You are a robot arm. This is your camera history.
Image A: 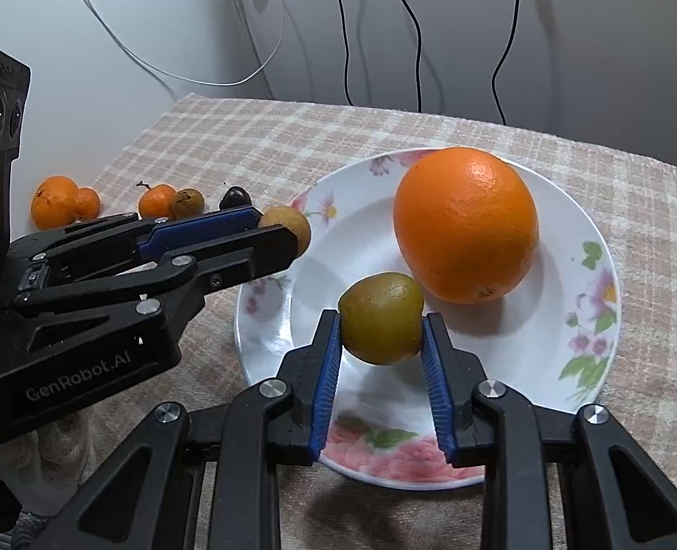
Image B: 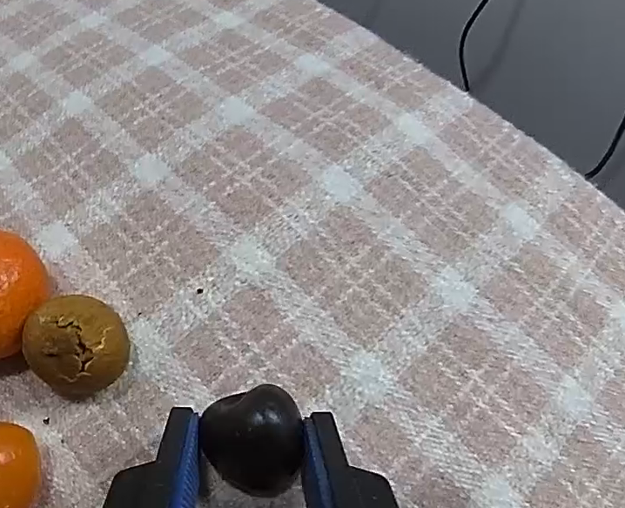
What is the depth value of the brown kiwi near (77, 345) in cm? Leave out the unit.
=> 11.5
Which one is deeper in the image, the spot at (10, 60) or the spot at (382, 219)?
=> spot at (10, 60)
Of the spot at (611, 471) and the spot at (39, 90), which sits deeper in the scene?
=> spot at (39, 90)
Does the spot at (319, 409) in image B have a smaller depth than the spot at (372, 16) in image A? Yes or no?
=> yes
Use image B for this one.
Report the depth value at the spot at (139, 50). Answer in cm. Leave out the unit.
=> 20.2
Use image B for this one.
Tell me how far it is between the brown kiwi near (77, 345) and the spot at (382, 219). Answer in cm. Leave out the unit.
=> 9.6
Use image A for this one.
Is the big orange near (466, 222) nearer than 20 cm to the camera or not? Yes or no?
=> yes
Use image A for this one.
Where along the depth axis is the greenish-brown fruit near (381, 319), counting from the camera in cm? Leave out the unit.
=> 11.1
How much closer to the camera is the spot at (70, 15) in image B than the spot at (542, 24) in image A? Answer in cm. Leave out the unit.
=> 5.3
